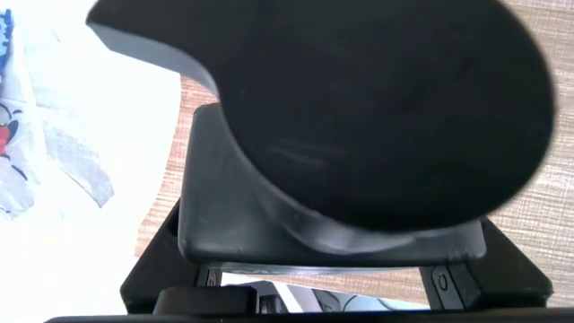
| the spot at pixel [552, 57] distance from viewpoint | 22.7 centimetres |
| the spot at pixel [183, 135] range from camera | 24.1 centimetres |
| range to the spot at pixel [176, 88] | 23.7 centimetres |
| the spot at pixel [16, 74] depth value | 24.6 centimetres |
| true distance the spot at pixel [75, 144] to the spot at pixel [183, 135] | 9.6 centimetres |
